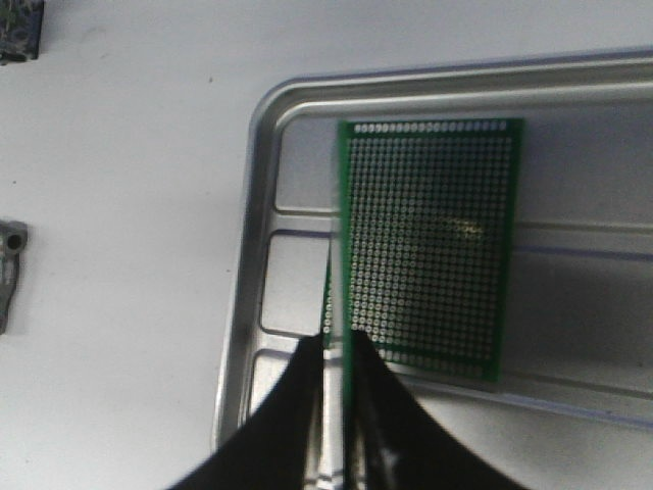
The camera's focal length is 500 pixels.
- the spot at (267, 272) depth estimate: 7.5in
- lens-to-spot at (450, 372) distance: 6.2in
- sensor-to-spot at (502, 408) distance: 6.0in
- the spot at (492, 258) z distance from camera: 6.2in
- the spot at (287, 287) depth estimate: 7.3in
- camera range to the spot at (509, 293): 6.1in
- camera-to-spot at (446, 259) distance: 6.4in
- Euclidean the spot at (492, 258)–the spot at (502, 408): 1.8in
